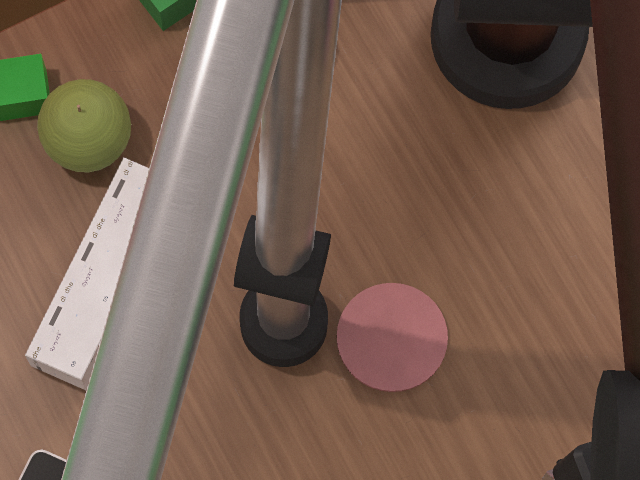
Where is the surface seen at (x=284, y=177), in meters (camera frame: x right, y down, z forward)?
(-0.022, -0.039, 1.203)

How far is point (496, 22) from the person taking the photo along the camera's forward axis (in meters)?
1.466

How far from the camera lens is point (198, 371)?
152.6 cm

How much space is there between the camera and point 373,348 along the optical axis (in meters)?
1.529

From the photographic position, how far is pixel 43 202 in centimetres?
156.5

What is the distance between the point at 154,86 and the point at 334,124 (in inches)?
6.06

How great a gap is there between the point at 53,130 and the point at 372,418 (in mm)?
341

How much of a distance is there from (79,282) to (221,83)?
2.354ft

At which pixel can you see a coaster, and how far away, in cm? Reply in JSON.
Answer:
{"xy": [392, 337], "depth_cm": 153.2}

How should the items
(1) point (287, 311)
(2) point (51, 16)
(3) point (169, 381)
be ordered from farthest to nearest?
(2) point (51, 16), (1) point (287, 311), (3) point (169, 381)

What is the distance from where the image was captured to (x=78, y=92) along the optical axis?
1.522 metres

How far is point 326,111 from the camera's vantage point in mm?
1150

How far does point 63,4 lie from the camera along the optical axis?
1.616 metres

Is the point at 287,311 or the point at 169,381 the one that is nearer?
the point at 169,381

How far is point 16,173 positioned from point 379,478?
0.389m

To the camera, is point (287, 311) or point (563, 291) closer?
point (287, 311)

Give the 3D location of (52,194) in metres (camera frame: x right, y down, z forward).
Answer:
(-0.219, -0.037, 1.567)

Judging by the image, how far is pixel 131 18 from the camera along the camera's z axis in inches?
63.51
